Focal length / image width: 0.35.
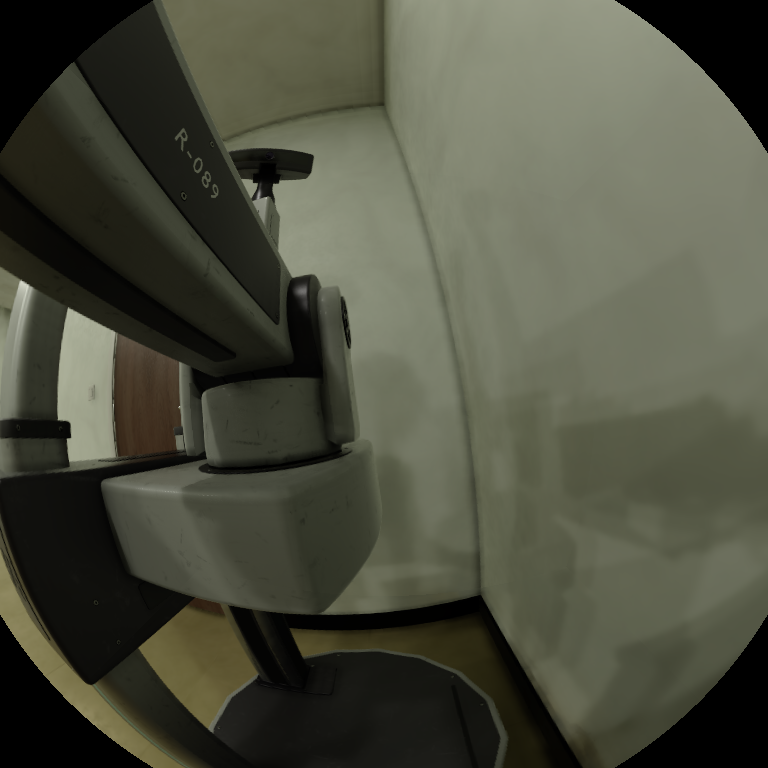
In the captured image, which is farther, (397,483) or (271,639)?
(397,483)

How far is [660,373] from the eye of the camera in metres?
0.17

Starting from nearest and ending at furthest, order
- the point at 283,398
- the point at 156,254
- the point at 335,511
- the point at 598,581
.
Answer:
the point at 156,254
the point at 335,511
the point at 283,398
the point at 598,581

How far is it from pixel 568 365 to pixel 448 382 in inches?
22.85

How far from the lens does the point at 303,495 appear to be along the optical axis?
13.6cm

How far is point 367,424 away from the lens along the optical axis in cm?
90.2

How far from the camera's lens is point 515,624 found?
487 millimetres

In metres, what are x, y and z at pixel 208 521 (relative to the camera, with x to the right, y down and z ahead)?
(-0.105, 0.082, 0.123)

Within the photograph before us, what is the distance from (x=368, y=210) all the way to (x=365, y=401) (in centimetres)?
81.9

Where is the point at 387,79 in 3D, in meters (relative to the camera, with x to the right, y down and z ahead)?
(0.021, -1.808, 0.857)

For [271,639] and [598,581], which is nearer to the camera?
[598,581]

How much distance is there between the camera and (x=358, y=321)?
3.098ft

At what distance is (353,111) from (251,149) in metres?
1.48

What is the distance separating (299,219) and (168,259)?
118.7 centimetres

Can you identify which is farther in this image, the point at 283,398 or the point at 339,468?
the point at 283,398

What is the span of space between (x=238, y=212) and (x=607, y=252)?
364mm

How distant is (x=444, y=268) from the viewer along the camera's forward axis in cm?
88.8

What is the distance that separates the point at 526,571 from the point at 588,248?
0.67m

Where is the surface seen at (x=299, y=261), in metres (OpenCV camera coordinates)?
(-0.341, -0.494, 0.976)

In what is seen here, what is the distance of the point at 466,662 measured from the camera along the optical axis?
20.74 inches

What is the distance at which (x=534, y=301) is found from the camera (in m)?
0.40

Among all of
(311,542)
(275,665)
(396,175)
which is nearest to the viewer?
(311,542)

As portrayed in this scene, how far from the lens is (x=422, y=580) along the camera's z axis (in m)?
0.83
